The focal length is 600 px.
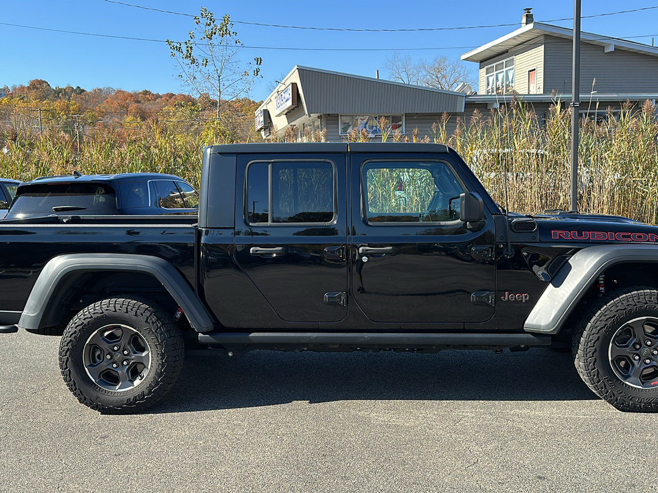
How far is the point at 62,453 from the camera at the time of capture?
140 inches

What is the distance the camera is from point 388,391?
15.1 ft

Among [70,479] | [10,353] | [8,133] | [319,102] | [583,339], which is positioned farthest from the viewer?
[319,102]

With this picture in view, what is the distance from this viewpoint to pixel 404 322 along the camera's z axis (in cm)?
419

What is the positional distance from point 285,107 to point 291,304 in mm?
19655

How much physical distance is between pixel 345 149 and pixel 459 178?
818 millimetres

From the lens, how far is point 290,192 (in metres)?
4.23

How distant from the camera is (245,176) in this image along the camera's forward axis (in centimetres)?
425

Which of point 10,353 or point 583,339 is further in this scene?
point 10,353

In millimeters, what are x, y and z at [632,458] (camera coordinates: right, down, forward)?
(1710, 1194, 3405)

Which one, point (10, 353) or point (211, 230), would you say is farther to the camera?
point (10, 353)

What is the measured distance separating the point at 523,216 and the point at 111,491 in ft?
10.8

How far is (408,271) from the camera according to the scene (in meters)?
4.10

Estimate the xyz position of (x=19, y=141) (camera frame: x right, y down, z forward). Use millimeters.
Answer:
(-7613, -2582, 14799)

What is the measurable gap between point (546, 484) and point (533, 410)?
42.4 inches

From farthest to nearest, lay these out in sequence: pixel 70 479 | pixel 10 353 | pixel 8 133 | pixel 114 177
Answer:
pixel 8 133 → pixel 114 177 → pixel 10 353 → pixel 70 479

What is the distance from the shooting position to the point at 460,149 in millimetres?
11588

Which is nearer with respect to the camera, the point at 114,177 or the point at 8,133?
the point at 114,177

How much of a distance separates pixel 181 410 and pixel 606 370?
2922mm

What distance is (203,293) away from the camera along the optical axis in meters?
4.21

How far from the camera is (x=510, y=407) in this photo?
4224 mm

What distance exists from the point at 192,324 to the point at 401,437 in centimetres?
157

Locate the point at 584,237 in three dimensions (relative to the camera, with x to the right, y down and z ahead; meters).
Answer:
(1.76, -0.06, 4.15)
